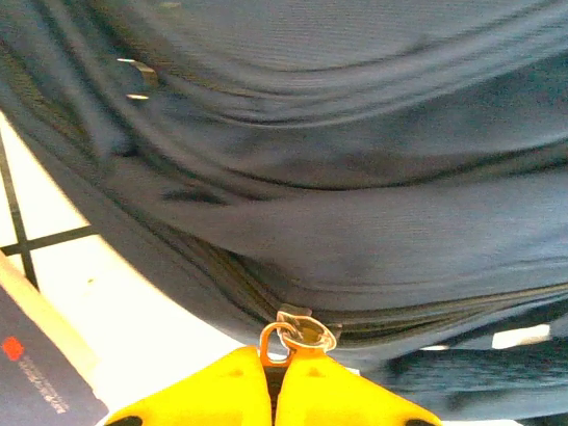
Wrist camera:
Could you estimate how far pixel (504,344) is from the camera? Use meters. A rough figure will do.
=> 0.16 meters
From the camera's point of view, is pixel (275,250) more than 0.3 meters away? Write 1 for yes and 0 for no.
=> 0
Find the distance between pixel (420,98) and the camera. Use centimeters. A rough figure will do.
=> 14 centimeters
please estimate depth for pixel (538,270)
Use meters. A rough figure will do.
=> 0.14 meters
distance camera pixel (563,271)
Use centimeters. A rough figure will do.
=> 14 centimeters
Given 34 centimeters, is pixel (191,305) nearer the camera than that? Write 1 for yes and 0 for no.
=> 1
